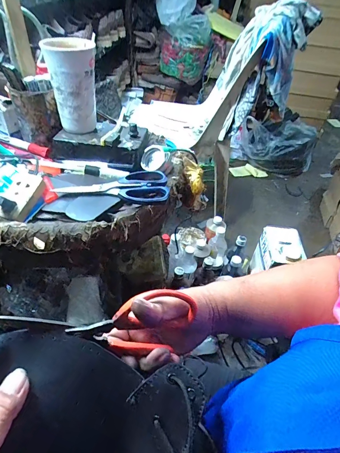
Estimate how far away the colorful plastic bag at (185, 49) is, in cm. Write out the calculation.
Opposite edges: (192, 14), (192, 85)
Actual size ≈ 38.0 cm
Size in the image = 85 - 14 = 71 px
Focal length ≈ 290 px
Depth = focal length × actual size / size in the image = 290 × 38.0 / 71 = 155.2 cm
